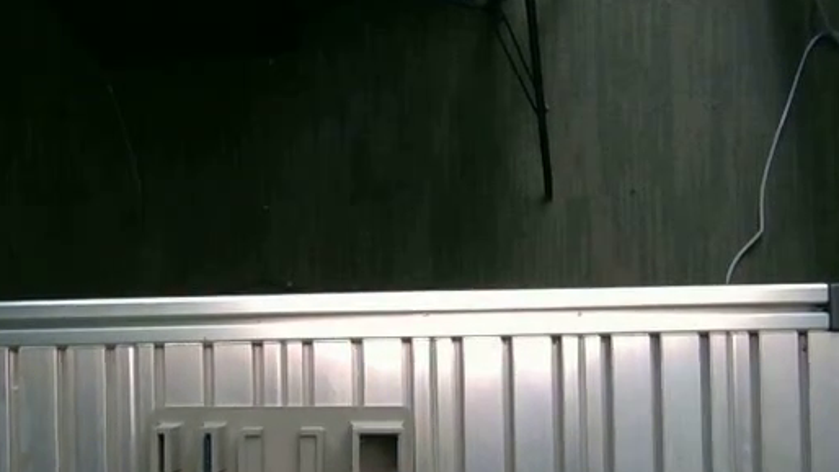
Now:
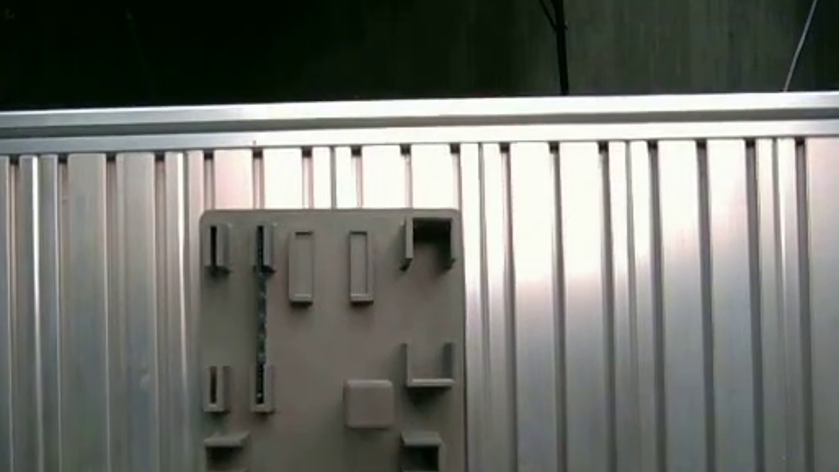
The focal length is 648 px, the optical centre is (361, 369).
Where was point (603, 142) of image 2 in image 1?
[556, 336]
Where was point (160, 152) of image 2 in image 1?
[111, 345]
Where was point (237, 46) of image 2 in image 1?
[219, 120]
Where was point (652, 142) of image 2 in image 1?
[605, 336]
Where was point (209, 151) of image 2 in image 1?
[160, 343]
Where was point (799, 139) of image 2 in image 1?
[752, 332]
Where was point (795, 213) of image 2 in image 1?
[750, 406]
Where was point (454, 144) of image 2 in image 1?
[406, 338]
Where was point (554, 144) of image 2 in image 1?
[507, 338]
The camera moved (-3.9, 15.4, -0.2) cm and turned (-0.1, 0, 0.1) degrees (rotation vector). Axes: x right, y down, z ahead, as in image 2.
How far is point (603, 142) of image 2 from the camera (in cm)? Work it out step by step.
Same point in image 1: (556, 336)
Lens distortion: small
With the camera's turn undone = (556, 336) rotated by (0.1, 0, -0.1) degrees = (556, 335)
Shift in y = 335 - 142 = 193 px
Pixels from centre = 335 - 369 = -34 px
Depth = (focal length * move down - pixels from centre * move ahead) / shift = (648 * 15.4 - (-34) * (-0.2)) / 193 = (9979.2 - 6.8) / 193 = 9972.4 / 193 = 51.7 cm
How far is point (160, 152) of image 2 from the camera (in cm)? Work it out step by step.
Same point in image 1: (111, 345)
Lens distortion: small
With the camera's turn undone = (111, 345) rotated by (0.1, 0, -0.1) degrees = (111, 344)
Shift in y = 344 - 152 = 192 px
Pixels from centre = 344 - 369 = -25 px
Depth = (focal length * move down - pixels from centre * move ahead) / shift = (648 * 15.4 - (-25) * (-0.2)) / 192 = (9979.2 - 5) / 192 = 9974.2 / 192 = 51.9 cm
